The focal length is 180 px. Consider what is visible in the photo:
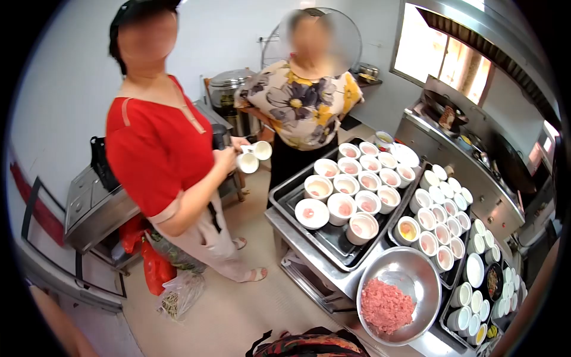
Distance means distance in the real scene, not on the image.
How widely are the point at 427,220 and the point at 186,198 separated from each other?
79.9 cm

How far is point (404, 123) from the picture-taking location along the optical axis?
1.388 meters

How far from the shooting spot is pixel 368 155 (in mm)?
752

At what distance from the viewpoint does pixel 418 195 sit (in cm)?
60.2

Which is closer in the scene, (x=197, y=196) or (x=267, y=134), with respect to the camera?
(x=197, y=196)

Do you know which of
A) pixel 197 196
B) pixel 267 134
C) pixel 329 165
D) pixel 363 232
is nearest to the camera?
pixel 197 196

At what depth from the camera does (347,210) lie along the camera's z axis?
23.78 inches

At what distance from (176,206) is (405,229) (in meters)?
0.708

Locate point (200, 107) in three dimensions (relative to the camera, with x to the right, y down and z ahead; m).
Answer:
(-0.724, -0.584, 1.329)

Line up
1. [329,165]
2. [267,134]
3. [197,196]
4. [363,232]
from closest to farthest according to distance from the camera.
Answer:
[197,196] → [363,232] → [329,165] → [267,134]

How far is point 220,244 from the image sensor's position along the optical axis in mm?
648

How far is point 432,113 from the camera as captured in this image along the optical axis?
1276mm

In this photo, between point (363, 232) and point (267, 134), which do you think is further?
point (267, 134)

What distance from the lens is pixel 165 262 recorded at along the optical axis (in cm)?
95.1

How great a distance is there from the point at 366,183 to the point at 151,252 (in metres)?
1.389

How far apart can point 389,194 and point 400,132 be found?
1.188 m

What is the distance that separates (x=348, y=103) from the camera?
0.798 m

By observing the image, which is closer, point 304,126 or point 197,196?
point 197,196

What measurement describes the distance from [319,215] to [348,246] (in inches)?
5.75

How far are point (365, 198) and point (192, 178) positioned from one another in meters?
0.568

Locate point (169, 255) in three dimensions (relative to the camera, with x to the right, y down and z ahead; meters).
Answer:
(-0.784, 0.520, 0.952)

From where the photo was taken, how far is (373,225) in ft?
1.716

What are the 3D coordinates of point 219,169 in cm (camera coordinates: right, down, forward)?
(-19.3, -2.2, 49.3)
